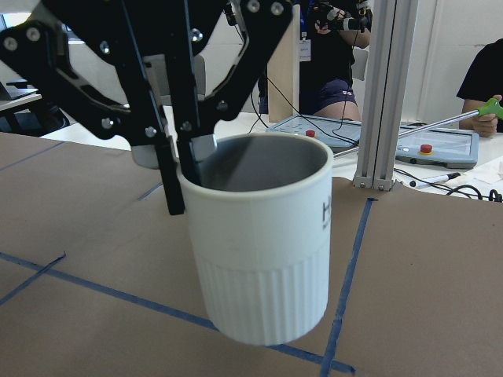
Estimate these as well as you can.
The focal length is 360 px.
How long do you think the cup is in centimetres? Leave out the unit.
14.1
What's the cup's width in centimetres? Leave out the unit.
8.4
